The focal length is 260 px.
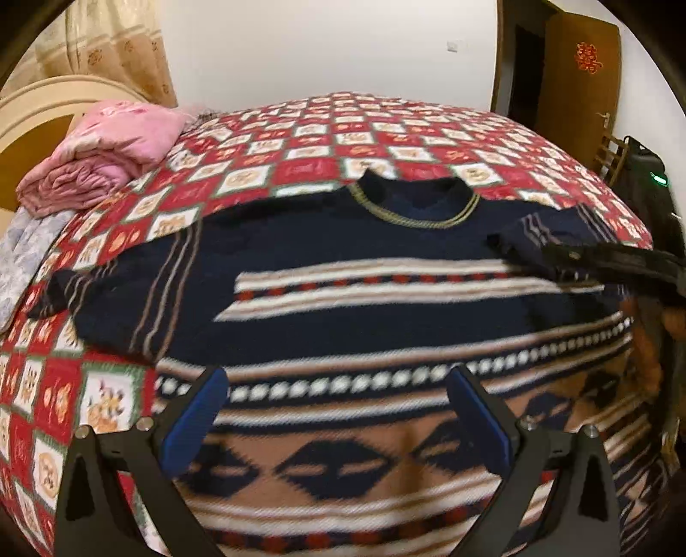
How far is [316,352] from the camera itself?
156 mm

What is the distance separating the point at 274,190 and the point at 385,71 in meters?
1.522

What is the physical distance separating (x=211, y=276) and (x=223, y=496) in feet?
0.549

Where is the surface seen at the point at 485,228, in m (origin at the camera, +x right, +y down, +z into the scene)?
(0.159, -0.068, 0.238)

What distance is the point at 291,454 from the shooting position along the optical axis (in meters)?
0.116

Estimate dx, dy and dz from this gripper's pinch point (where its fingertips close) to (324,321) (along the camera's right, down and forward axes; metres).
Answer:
(-0.007, -0.016, 0.040)

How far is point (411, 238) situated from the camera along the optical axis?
0.741ft

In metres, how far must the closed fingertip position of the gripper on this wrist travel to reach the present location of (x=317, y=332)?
0.038

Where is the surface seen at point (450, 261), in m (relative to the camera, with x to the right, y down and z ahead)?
(0.098, -0.027, 0.207)

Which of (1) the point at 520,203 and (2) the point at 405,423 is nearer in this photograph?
(2) the point at 405,423

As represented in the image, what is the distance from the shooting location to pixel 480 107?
50.58 inches

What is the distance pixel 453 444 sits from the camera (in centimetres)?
11.5

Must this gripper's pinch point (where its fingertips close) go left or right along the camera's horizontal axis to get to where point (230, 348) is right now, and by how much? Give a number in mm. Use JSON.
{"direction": "left", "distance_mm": 67}

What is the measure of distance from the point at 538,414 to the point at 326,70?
5.649 ft

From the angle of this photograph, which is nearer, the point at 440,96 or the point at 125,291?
the point at 125,291

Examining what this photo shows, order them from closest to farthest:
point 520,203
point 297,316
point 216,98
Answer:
point 297,316 → point 520,203 → point 216,98

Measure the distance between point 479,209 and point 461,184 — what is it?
4.4cm

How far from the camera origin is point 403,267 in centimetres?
20.2

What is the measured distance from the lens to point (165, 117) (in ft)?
1.717

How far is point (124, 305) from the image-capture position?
179 millimetres

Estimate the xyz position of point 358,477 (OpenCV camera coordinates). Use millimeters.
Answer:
(12, 93, 108)

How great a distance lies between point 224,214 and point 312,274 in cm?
14.2

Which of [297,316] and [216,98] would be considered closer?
[297,316]

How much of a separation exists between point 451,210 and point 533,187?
0.816ft

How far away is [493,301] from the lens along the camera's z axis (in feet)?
0.582

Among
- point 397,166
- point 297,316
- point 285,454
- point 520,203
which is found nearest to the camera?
point 285,454

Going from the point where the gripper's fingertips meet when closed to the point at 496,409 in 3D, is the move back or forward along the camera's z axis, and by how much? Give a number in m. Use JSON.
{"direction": "back", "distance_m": 0.060}
